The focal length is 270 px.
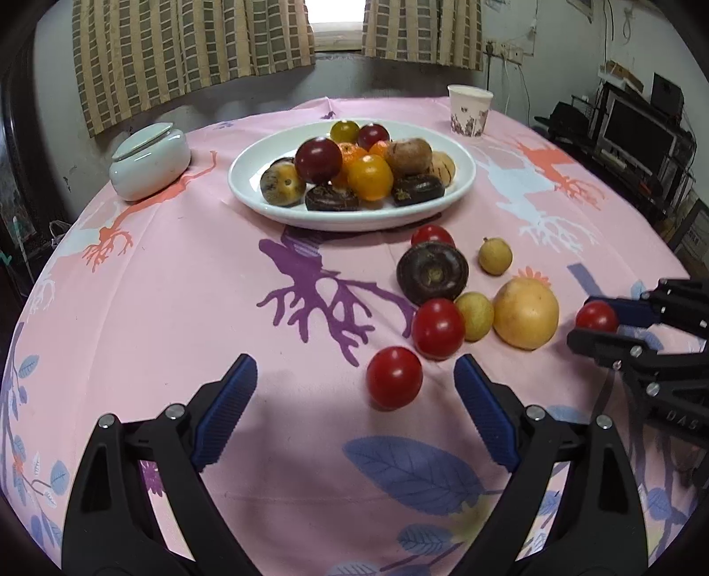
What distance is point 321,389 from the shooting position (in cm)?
13.4

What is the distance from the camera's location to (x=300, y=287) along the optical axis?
0.174 meters

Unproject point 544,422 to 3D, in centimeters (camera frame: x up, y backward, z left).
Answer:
(-4.4, -6.1, -6.0)

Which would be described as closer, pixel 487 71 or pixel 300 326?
pixel 300 326

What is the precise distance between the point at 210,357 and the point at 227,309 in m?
0.036

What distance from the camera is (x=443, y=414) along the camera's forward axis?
122mm

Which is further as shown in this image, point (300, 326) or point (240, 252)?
point (240, 252)

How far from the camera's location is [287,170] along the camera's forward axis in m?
0.211

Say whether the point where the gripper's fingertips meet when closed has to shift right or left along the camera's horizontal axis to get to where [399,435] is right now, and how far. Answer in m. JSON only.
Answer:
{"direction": "right", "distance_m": 0.023}

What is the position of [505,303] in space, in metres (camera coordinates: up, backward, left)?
(-0.013, -0.140, -0.087)

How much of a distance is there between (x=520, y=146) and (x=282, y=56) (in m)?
0.733

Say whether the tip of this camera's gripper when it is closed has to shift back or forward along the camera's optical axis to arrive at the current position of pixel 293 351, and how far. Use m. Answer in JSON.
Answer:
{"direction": "forward", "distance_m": 0.019}

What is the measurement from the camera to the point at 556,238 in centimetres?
20.8

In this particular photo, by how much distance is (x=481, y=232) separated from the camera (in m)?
0.216

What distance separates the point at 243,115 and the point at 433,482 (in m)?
1.094

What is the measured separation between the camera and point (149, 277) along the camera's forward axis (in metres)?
0.187

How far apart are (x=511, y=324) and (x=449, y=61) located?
3.022ft

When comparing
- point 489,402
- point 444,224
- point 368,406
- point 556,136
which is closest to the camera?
point 489,402

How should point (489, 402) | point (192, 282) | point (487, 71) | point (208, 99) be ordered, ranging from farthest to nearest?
1. point (487, 71)
2. point (208, 99)
3. point (192, 282)
4. point (489, 402)

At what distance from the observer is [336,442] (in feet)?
0.379

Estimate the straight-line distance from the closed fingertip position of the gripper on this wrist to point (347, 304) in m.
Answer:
0.035

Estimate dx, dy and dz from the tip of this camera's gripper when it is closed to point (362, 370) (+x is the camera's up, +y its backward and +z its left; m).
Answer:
(-0.013, -0.010, -0.005)

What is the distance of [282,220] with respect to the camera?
0.192m

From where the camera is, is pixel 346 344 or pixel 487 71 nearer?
pixel 346 344

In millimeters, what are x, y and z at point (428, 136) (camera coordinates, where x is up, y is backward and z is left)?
(185, -306, -95)

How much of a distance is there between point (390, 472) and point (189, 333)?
0.146m

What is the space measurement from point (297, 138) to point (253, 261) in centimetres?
21.2
